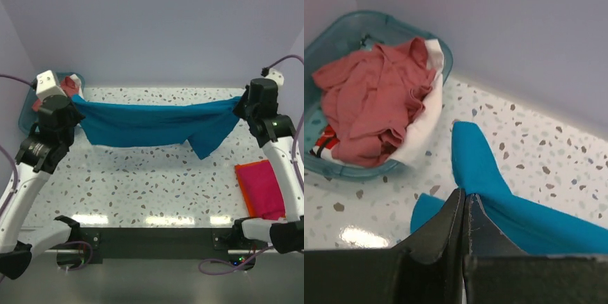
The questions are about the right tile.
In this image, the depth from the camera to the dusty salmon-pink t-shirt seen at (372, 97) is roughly 54 cm.
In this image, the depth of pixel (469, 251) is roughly 7 cm.
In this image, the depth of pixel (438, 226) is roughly 9 cm.
